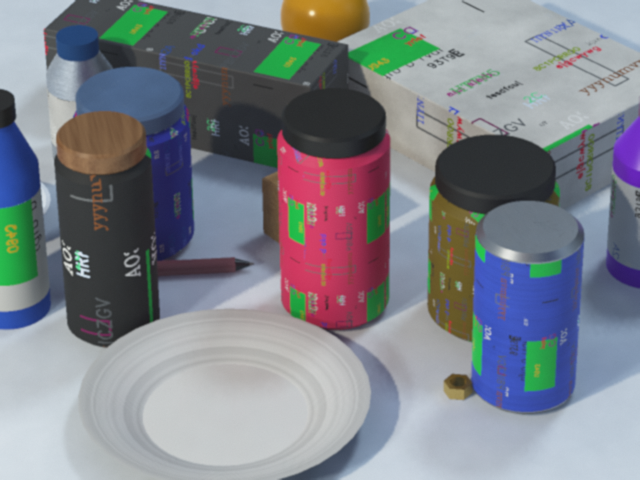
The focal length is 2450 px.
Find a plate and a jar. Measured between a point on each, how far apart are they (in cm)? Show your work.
Plate: at (224, 396), depth ≈ 154.7 cm
Jar: at (334, 208), depth ≈ 155.1 cm
Difference in the image plane ≈ 13.8 cm
Depth difference = 155.1 − 154.7 = 0.4 cm
Distance = √(difference in the image plane² + depth difference²) = √(13.8² + 0.4²) = 13.8 cm
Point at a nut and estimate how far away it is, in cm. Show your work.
Position in the image: (457, 386)
Edges: (443, 387), (472, 387)
Size in pixels = 472 − 443 = 29 px
True size ≈ 1.8 cm
Depth = focal length × true size / size in pixels = 2450 × 1.8 / 29 = 152.1 cm
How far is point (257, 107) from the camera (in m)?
1.755
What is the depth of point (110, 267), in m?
1.555
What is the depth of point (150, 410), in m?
1.535
